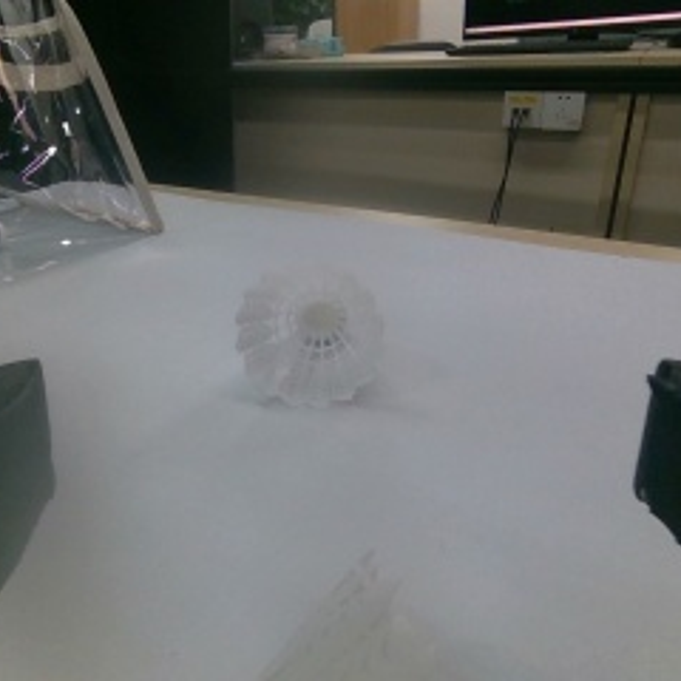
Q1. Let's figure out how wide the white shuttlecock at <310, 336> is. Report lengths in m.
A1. Approximately 0.061 m

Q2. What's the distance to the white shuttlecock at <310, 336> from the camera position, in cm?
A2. Approximately 26.6 cm

